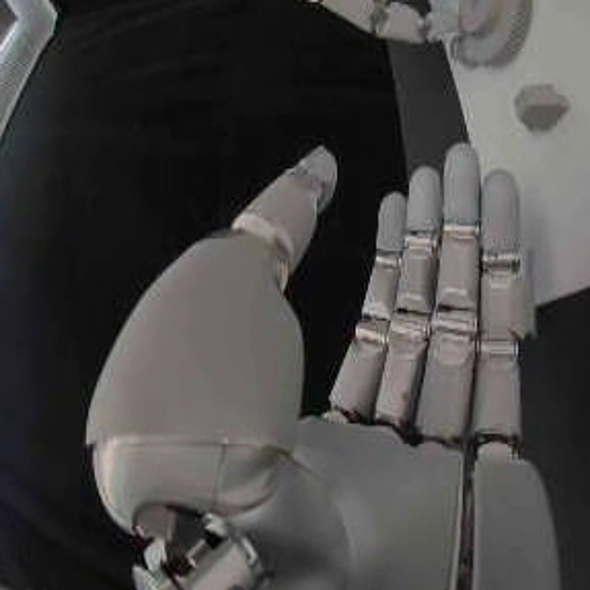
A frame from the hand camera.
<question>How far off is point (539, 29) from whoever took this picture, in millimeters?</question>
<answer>92 mm.</answer>
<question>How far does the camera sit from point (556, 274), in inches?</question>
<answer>4.4 in.</answer>
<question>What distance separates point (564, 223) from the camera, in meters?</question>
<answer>0.104 m.</answer>
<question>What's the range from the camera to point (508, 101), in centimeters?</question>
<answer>13.5 cm.</answer>
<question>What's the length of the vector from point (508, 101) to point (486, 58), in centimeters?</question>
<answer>2.9 cm.</answer>
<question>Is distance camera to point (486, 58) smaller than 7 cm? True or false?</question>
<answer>False.</answer>
